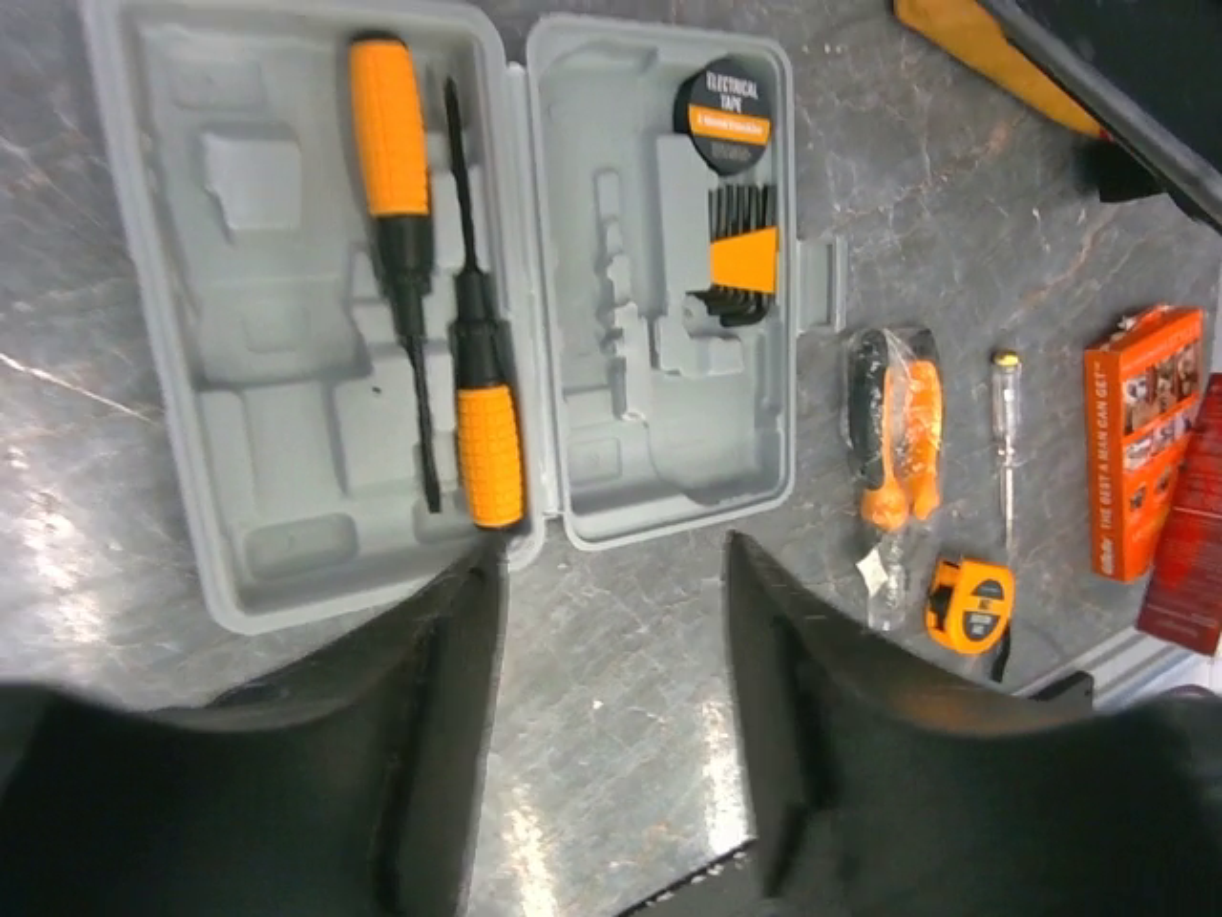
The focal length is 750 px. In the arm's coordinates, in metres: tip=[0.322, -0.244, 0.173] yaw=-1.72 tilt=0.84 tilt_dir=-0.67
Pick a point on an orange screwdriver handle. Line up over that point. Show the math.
Orange screwdriver handle: at (489, 447)
Going straight down, the gripper lands at: (423, 457)
Gap right in the image: about 0.024 m
Gap up in the image: about 0.003 m
Image right, in the arm's axes = (cos(yaw), sin(yaw)) = (cos(-1.72), sin(-1.72)) = (-0.149, -0.989)
Image up, in the arm's axes = (-sin(yaw), cos(yaw)) = (0.989, -0.149)
Move = gap right * image right + gap up * image up = 0.024 * (-0.149, -0.989) + 0.003 * (0.989, -0.149) = (-0.001, -0.024) m
Goal = tip + move = (0.322, -0.244) + (-0.001, -0.024) = (0.321, -0.268) m
Distance to move = sqrt((-0.001)^2 + (-0.024)^2) = 0.024 m
Already lined up (within 0.02 m)? 0.024 >= 0.02, so no
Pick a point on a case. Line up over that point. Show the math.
Case: at (655, 411)
Going straight down, the gripper lands at: (423, 457)
Gap right in the image: about 0.107 m
Gap up in the image: about 0.011 m
Image right, in the arm's axes = (cos(yaw), sin(yaw)) = (cos(-1.72), sin(-1.72)) = (-0.149, -0.989)
Image up, in the arm's axes = (-sin(yaw), cos(yaw)) = (0.989, -0.149)
Move = gap right * image right + gap up * image up = 0.107 * (-0.149, -0.989) + 0.011 * (0.989, -0.149) = (-0.005, -0.107) m
Goal = tip + move = (0.322, -0.244) + (-0.005, -0.107) = (0.317, -0.351) m
Distance to move = sqrt((-0.005)^2 + (-0.107)^2) = 0.107 m
Already lined up (within 0.02 m)? 0.107 >= 0.02, so no
